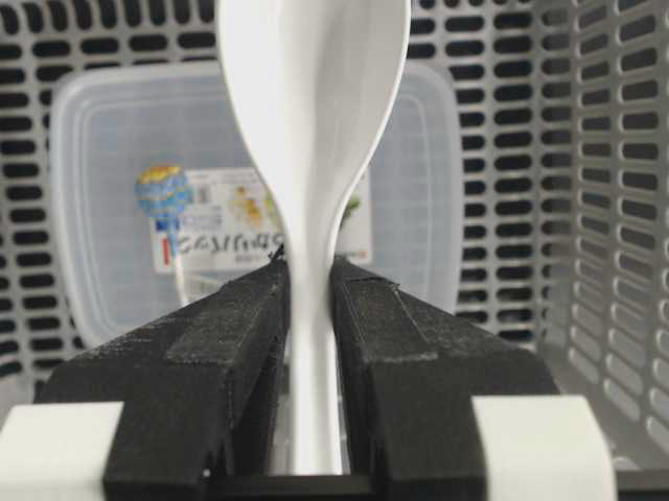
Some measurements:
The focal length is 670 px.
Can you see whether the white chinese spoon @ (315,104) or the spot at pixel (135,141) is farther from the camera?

The spot at pixel (135,141).

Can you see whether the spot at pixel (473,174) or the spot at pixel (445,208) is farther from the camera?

The spot at pixel (473,174).

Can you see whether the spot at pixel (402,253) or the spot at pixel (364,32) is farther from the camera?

The spot at pixel (402,253).

